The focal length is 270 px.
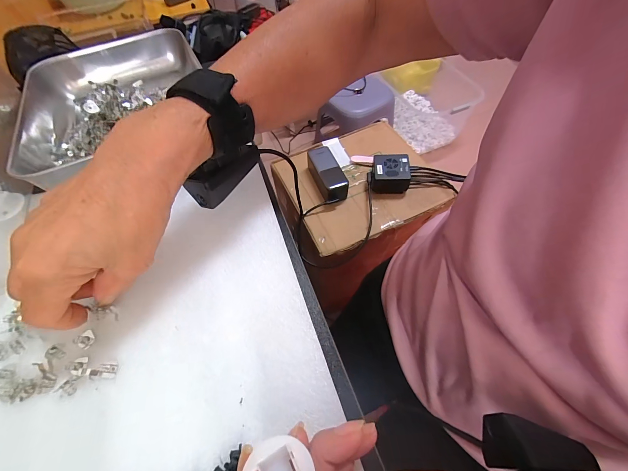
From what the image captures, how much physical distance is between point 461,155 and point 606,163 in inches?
52.44

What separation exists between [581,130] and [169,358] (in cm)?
30.7

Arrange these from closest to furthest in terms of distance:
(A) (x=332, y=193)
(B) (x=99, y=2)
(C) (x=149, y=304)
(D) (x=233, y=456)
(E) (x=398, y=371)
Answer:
(D) (x=233, y=456) < (C) (x=149, y=304) < (E) (x=398, y=371) < (A) (x=332, y=193) < (B) (x=99, y=2)

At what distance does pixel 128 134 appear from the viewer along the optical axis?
0.529 ft

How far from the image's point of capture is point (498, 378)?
9.31 inches

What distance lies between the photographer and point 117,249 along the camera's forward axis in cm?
16.2

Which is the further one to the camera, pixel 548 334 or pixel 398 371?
pixel 398 371

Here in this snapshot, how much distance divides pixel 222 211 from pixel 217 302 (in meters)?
0.087

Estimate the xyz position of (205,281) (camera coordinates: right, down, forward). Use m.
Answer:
(-0.091, 0.038, 0.225)

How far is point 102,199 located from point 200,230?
0.099 metres

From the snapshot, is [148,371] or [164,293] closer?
[148,371]

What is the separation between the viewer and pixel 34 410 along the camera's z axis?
183mm

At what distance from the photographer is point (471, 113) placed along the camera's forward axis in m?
1.338

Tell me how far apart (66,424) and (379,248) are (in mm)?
559

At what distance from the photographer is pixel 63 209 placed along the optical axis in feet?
0.500

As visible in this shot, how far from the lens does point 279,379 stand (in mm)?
188

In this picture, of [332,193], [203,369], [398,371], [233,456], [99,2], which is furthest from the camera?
[99,2]

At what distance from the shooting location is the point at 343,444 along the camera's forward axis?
139 millimetres

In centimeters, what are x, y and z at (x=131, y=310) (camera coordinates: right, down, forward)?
(-14.5, 5.9, 21.3)

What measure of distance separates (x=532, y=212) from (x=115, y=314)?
31.7 centimetres

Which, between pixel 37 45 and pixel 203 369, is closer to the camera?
pixel 203 369

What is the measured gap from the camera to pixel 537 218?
18.4 centimetres

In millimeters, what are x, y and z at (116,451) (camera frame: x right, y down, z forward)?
(-126, 137, 172)
